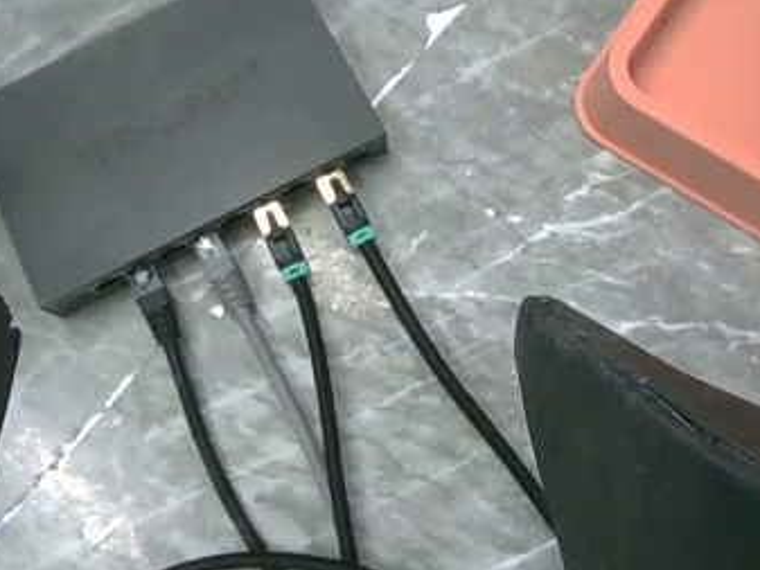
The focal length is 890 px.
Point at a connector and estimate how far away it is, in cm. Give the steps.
Location: (337, 194)
Edge pixels: (327, 173), (364, 242)
Apparent size = sqrt((364 - 327)^2 + (242 - 173)^2) = 78 px
Actual size ≈ 3.2 cm
Depth = focal length * actual size / apparent size = 890 * 3.2 / 78 = 36.5 cm
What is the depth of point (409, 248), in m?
0.373
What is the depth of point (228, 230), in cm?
38.3
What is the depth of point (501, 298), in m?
0.363
